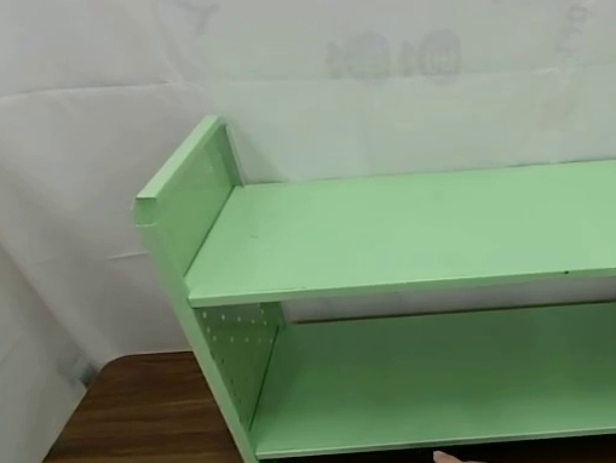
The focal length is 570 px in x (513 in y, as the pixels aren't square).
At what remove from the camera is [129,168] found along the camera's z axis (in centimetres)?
60.0

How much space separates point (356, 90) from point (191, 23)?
14.3 centimetres

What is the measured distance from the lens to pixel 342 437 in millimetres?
542

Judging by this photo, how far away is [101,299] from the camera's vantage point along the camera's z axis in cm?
72.6

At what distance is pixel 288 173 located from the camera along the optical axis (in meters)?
0.582

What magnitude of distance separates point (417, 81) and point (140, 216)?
0.260 metres

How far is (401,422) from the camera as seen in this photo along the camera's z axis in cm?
54.3

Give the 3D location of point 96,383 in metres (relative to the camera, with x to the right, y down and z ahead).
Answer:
(-0.260, 0.212, 0.777)

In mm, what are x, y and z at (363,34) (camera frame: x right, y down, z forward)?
(46, -180, 480)

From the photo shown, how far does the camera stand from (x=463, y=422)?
52.9cm

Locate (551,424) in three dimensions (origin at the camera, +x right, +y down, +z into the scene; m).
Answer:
(0.229, 0.205, 0.503)

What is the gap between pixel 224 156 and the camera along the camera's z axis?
1.887ft

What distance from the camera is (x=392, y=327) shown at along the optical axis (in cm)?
67.3

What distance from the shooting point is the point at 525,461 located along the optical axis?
0.542 metres
